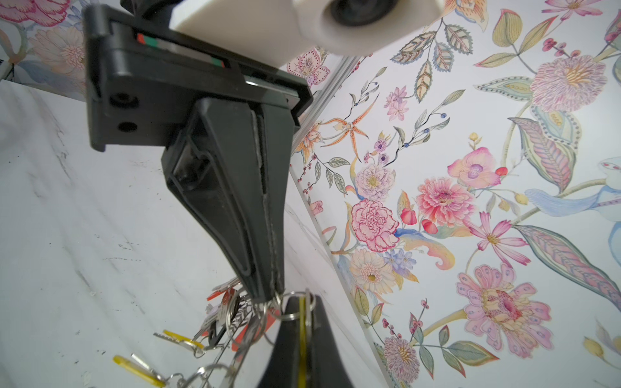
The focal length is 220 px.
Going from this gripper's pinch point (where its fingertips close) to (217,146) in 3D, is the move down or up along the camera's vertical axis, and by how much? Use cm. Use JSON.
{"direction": "up", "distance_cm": 6.4}

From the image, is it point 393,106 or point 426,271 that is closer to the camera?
point 426,271

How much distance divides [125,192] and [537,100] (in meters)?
0.83

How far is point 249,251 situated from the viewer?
94 mm

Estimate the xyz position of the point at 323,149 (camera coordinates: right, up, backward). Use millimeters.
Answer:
(79, 121, -820)

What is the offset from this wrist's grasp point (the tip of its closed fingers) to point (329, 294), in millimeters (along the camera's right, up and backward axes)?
(71, -225, -480)

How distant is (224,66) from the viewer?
0.320ft

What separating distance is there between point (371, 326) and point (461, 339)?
8.34 inches

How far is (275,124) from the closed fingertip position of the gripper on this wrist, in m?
0.08

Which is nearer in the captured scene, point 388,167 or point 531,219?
point 531,219

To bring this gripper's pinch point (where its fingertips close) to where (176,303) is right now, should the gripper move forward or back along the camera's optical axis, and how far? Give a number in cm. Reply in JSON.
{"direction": "forward", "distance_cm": 26.5}

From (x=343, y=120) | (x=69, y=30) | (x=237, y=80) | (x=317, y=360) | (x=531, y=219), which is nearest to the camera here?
(x=317, y=360)

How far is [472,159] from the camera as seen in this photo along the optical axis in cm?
49.3

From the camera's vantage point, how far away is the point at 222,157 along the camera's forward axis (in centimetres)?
8.3

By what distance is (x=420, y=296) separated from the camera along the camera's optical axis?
0.54 metres

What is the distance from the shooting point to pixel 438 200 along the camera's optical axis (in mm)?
533

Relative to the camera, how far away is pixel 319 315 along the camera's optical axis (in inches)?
3.12

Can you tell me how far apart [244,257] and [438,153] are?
1.918ft

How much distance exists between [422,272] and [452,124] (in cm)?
34.6

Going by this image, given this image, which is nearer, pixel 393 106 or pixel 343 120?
pixel 393 106

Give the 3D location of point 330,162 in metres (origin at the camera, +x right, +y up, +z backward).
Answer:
(0.102, 0.074, -0.788)

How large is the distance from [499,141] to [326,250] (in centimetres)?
50.7

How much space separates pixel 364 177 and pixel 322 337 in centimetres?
64.7

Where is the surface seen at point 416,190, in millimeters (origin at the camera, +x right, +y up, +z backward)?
(301, -16, -572)

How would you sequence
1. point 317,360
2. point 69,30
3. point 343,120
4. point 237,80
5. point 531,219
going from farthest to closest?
1. point 343,120
2. point 69,30
3. point 531,219
4. point 237,80
5. point 317,360

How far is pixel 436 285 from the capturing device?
1.690 ft

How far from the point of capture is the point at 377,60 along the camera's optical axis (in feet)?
2.28
